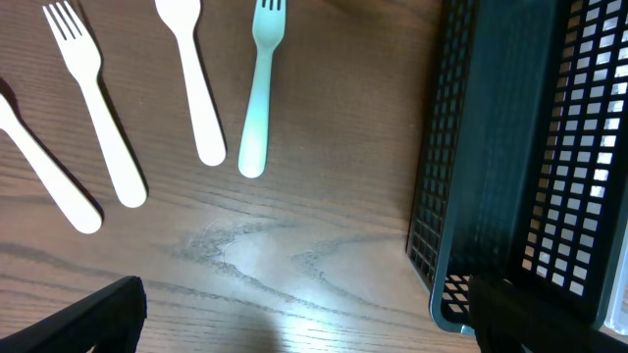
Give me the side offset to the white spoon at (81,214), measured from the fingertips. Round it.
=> 8 inches left
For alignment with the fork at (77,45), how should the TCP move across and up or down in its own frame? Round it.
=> 7 inches left / 2 inches up
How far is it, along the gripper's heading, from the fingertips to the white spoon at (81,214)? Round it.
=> 6 inches
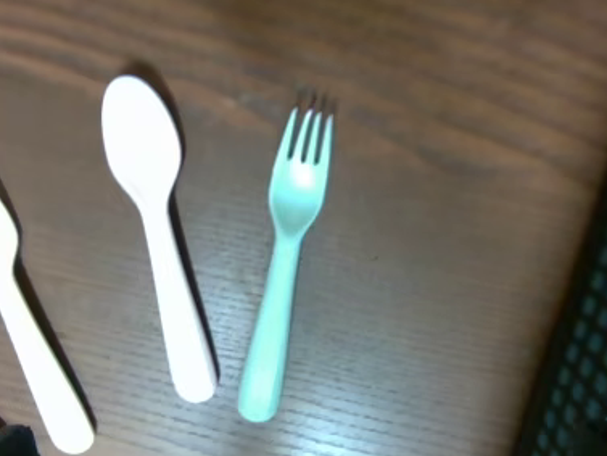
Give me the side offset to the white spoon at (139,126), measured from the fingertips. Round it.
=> 3 inches left
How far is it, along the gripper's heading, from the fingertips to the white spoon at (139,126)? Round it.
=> 6 inches
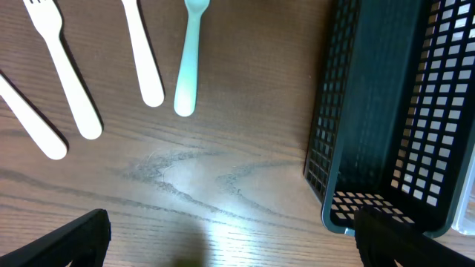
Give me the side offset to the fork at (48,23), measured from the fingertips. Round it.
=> 7 inches left
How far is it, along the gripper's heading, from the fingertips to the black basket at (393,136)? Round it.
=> 7 inches
